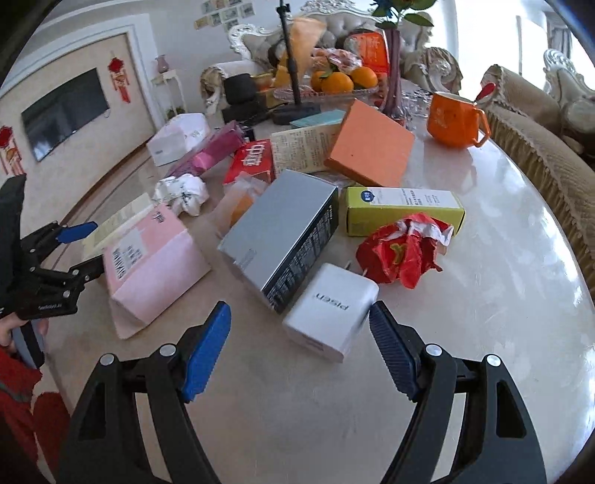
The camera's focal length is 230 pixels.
1. As seen in the photo, which lies farther from the camera: the point at (214, 264) or the point at (451, 389)?
point at (214, 264)
2. Need depth of the point at (169, 86) from the camera. Answer in mm. No need to be exact. Just the number.
2365
3. Please compare the point at (165, 275) and the point at (345, 68) and say which is nearer to the camera.
point at (165, 275)
4. How far off is the point at (292, 155) from whoever took this picture (mm)? No need to be exact. Just the number.
214
5. What distance separates the point at (446, 153) from the camera (mm)? No need to be exact. Just the number.
272
